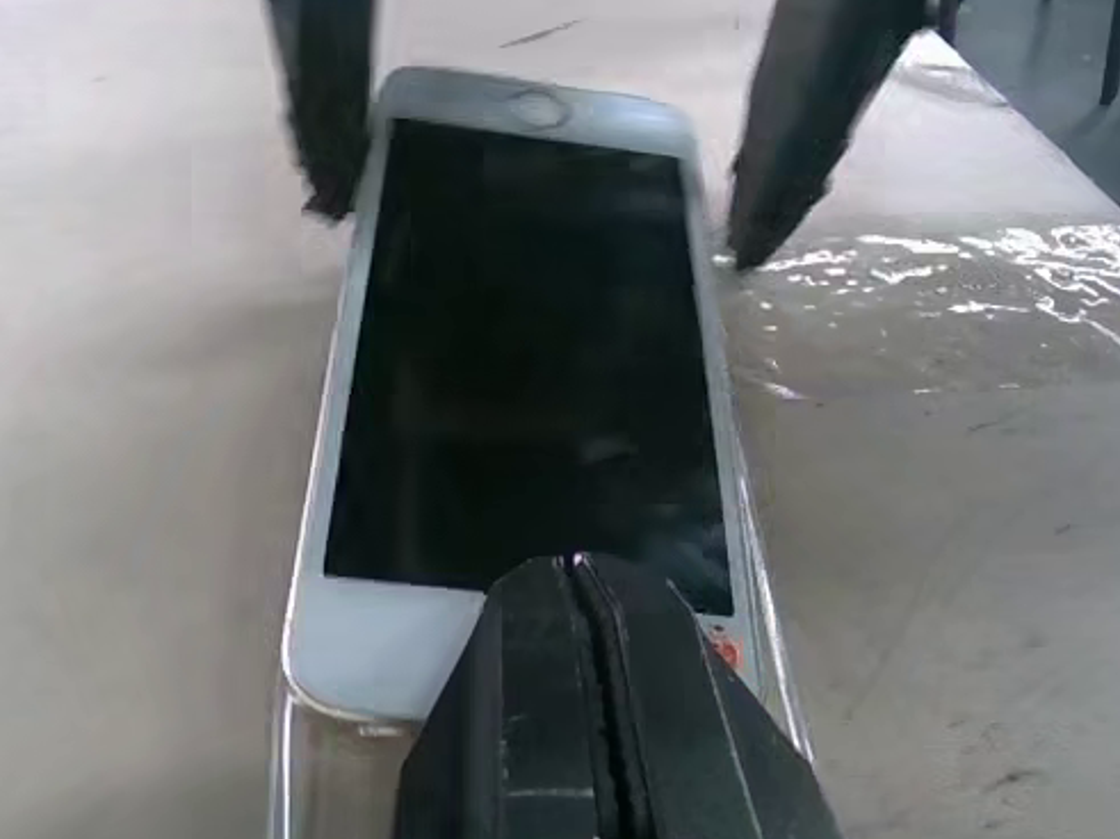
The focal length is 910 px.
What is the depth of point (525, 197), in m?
0.141
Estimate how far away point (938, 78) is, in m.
0.221
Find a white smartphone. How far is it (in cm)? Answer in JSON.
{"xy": [578, 233], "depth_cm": 13.9}
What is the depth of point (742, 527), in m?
0.115
